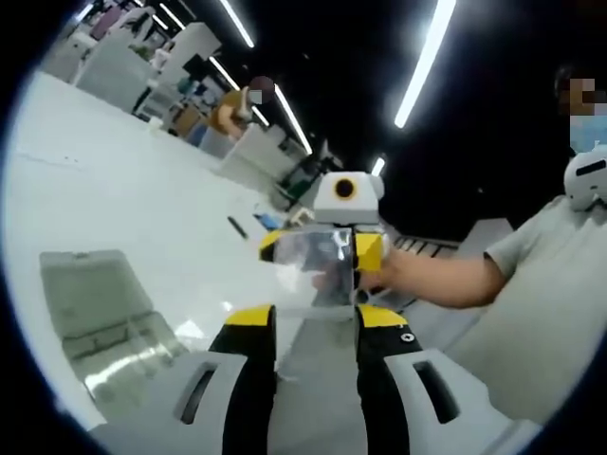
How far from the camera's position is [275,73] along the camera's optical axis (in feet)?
12.77

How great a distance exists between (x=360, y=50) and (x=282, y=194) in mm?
2489

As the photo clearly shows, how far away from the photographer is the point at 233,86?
12.638 ft

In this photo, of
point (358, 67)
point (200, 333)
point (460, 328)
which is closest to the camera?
point (200, 333)

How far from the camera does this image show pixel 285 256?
0.12m

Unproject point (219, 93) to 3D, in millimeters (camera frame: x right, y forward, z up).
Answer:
(-2178, 3687, 2984)

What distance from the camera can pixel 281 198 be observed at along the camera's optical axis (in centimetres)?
217.2

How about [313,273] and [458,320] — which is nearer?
[313,273]

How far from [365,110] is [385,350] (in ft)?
13.42

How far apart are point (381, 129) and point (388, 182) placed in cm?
176.6

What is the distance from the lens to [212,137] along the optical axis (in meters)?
1.29

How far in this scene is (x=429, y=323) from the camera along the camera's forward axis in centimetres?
194.8

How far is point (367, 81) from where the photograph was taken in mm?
2685

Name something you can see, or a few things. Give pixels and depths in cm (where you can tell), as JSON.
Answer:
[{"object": "grey shirt", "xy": [545, 284]}, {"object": "clear plastic divider", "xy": [318, 270]}, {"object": "translucent grey fixture", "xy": [95, 318]}, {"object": "forearm", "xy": [441, 280]}, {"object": "white table", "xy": [142, 199], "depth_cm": 37.2}]

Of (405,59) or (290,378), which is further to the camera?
(405,59)

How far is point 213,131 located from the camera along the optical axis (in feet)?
4.15

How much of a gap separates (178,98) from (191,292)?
9.726 feet

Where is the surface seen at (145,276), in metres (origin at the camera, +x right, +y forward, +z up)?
(-0.286, 0.248, -0.096)
